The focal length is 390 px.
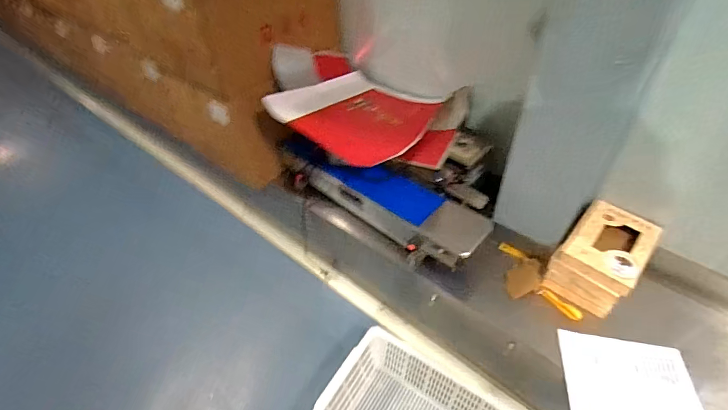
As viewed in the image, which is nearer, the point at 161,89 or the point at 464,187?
the point at 464,187

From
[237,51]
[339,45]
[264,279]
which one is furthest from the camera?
[264,279]

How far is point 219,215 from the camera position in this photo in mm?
1931

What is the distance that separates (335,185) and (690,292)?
1082mm

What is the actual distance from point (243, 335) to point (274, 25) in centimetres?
102.0

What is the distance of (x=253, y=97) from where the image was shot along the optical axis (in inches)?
51.41

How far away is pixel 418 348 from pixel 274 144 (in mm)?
874

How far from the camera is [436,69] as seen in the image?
1.284 m

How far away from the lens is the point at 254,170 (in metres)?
1.508

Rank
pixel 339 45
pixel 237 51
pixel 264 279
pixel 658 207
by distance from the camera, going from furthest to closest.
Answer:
pixel 264 279
pixel 339 45
pixel 237 51
pixel 658 207

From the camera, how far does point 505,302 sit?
1.214m

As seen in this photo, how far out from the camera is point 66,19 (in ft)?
5.185

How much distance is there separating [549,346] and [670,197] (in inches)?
20.95

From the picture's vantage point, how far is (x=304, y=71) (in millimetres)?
1289

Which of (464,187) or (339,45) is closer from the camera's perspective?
(464,187)

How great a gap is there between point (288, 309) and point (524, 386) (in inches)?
31.71

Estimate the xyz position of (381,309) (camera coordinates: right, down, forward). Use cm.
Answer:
(6.4, 38.9, 146.8)

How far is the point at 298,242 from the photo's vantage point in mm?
1500

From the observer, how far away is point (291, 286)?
144.5 cm

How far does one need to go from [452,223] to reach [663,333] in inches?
28.16

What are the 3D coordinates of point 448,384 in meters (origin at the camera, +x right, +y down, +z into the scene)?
(0.256, 0.543, 1.192)

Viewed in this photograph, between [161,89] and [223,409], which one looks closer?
[223,409]

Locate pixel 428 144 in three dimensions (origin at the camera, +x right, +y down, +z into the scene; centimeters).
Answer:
(18.5, -17.3, 113.1)
